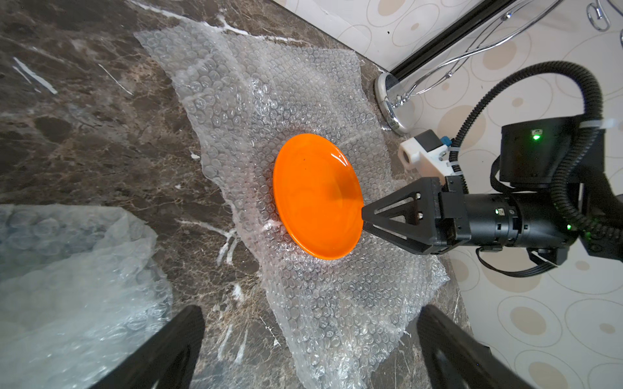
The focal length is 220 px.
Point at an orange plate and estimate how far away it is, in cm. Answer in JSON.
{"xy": [316, 199], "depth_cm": 28.3}
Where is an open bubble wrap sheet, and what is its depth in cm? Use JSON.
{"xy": [270, 100], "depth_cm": 27.8}
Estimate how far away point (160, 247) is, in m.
0.165
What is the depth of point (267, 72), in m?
0.288
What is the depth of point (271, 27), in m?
0.317
